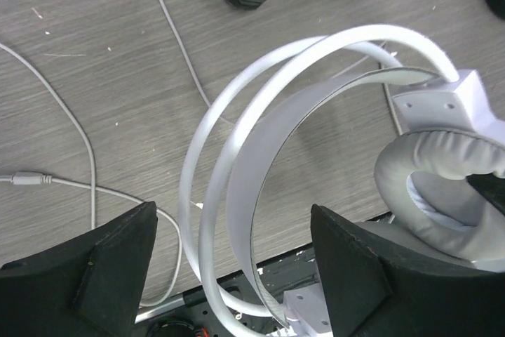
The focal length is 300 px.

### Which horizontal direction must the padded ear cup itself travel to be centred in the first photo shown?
Left.

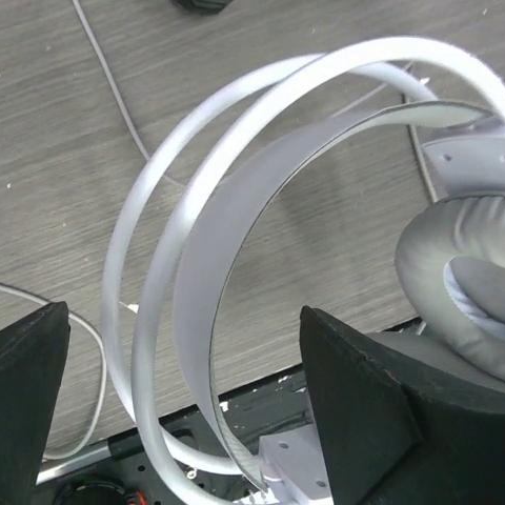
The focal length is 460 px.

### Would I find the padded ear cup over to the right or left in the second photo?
Right.

